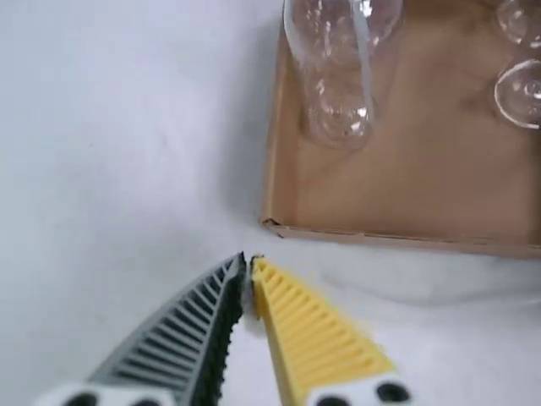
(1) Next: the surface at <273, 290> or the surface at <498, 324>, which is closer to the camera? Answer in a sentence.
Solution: Pretty sure it's the surface at <273, 290>.
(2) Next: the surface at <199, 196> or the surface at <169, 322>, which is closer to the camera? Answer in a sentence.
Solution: Pretty sure it's the surface at <169, 322>.
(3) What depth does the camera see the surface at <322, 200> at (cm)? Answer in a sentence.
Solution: It's roughly 17.8 centimeters from the lens.
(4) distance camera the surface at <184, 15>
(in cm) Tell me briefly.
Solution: 19.9 centimeters, roughly.
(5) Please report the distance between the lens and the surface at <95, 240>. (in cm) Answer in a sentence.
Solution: The surface at <95, 240> sits about 19.0 centimeters away.
